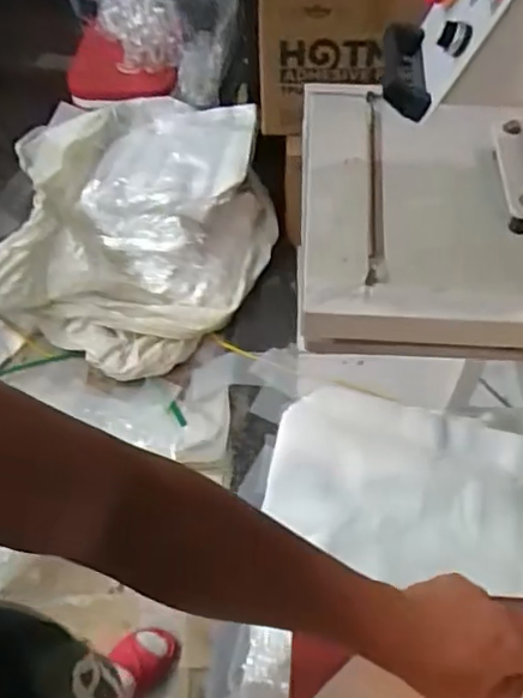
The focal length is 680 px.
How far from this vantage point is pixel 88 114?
6.750ft

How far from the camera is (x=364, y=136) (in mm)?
879

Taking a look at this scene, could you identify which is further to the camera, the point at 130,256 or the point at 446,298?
the point at 130,256

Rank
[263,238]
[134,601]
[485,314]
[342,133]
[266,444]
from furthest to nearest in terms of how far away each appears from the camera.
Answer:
1. [263,238]
2. [266,444]
3. [134,601]
4. [342,133]
5. [485,314]

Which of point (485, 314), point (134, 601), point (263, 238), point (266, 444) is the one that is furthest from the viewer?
point (263, 238)

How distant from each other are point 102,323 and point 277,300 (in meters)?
0.475

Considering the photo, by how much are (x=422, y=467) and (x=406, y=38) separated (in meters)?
0.612

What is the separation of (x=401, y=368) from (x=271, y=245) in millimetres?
507

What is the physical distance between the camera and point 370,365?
5.902ft

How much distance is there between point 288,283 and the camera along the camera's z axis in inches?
73.65

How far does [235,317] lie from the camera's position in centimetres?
187.0

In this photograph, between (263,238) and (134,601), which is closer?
(134,601)

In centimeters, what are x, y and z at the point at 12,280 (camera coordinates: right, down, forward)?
(-65.1, -18.0, 178.7)

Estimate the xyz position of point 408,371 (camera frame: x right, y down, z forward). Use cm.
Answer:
(37.9, 5.8, 175.5)

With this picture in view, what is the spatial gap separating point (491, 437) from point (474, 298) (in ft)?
1.571

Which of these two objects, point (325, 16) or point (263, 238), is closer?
point (325, 16)

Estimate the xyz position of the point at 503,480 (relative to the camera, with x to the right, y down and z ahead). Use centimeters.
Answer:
(37.6, 20.4, 104.9)

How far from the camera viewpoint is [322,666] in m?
0.543

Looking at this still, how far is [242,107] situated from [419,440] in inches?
49.83

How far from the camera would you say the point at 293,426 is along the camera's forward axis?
1126 millimetres

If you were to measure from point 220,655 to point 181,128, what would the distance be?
4.491 ft

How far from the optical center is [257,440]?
1678 mm

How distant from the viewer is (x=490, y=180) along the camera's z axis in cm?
82.1
